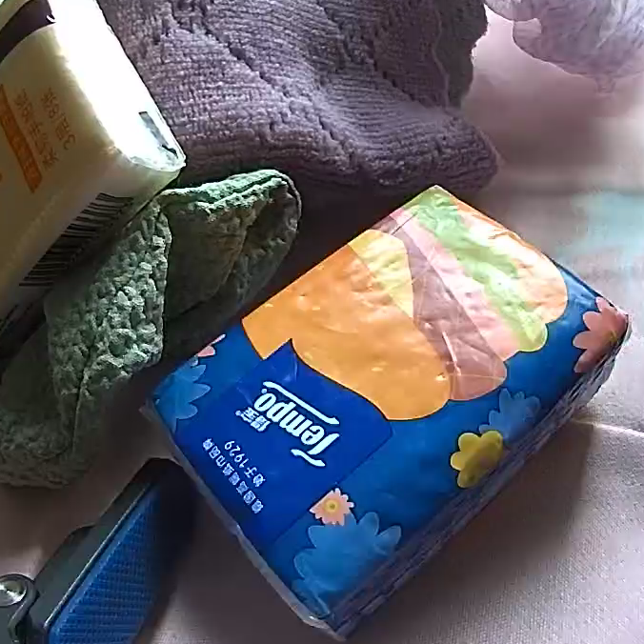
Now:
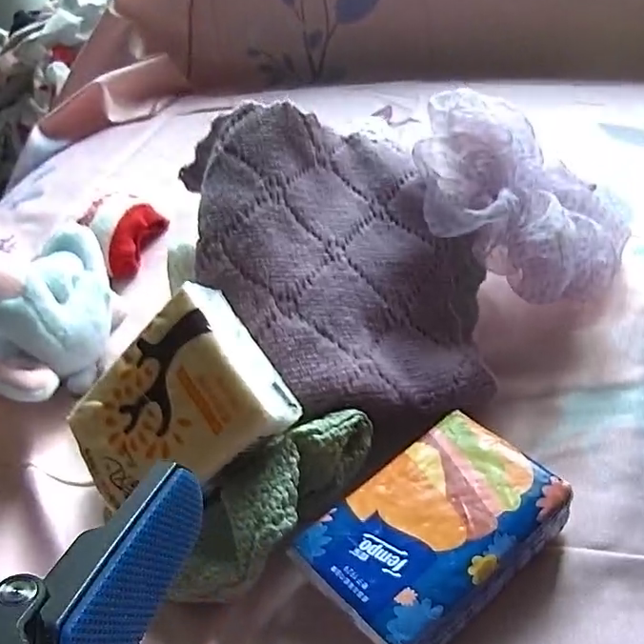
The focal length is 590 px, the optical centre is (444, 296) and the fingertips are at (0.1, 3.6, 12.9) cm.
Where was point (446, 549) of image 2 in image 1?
[411, 417]
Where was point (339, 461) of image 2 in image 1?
[241, 254]
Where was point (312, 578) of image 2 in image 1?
[177, 459]
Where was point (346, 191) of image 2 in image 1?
out of view
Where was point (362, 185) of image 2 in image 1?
out of view
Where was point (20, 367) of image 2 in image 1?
out of view
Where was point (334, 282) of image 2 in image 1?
out of view
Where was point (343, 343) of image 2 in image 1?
[268, 73]
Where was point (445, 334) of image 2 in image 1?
[424, 90]
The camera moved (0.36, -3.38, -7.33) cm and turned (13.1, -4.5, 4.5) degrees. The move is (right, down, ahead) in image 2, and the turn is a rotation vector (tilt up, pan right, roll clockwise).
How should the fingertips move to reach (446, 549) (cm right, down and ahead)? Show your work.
In image 1: (411, 417)
Lens distortion: noticeable, but triangulation still works here
With the camera's turn undone = (411, 417) rotated by (-13.1, 4.5, -4.5) degrees = (473, 568)
Shift in x = 473 - 446 = 27 px
Pixels from centre = 473 - 444 = 29 px
Depth = (focal length * move right - pixels from centre * move ahead) / shift = (590 * 0.36 - 29 * (-7.33)) / 27 = (212.4 - (-212.57)) / 27 = 424.97 / 27 = 15.7 cm
Right of the camera: about 0.1 cm
Down from the camera: about 7.2 cm
From the fingertips = (right, down, depth) - fingertips = (0.1, 7.2, 15.7) - (0.1, 3.6, 12.9) = (0.0, 3.6, 2.8) cm
Between the fingers? no
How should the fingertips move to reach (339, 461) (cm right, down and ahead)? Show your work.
In image 1: (241, 254)
Lens distortion: too large to triangulate
Estimated depth: about 18.3 cm
Right of the camera: about -3.4 cm
Down from the camera: about 5.3 cm
From the fingertips = (right, down, depth) - fingertips = (-3.4, 5.3, 18.3) - (0.1, 3.6, 12.9) = (-3.5, 1.7, 5.4) cm
Between the fingers? no
